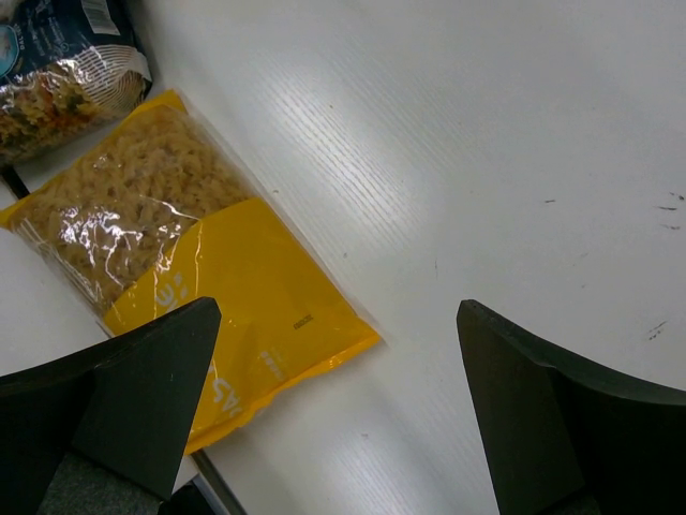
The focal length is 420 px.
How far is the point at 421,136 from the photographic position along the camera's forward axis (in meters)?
0.332

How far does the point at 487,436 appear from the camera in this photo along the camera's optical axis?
117 mm

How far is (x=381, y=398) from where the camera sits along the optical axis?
32.5 cm

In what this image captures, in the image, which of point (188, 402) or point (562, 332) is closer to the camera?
point (188, 402)

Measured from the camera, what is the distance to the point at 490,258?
0.317 metres

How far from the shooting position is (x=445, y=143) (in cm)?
32.9

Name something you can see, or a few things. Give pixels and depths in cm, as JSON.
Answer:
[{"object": "large yellow bag", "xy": [204, 268], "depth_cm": 29.6}]

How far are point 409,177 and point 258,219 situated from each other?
0.401 ft

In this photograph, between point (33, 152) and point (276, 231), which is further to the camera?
point (33, 152)

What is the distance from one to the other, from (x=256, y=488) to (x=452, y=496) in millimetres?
155

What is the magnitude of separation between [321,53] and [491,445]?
0.331m

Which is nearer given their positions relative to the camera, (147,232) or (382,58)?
(147,232)

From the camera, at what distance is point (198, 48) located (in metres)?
0.373

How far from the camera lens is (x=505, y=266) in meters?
0.315

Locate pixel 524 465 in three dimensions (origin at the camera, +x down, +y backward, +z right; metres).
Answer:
(0.046, -0.091, 0.038)

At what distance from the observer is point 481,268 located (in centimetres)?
31.8

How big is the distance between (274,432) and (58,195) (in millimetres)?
249

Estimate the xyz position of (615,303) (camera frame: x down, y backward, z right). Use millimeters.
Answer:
(35, -300, 190)
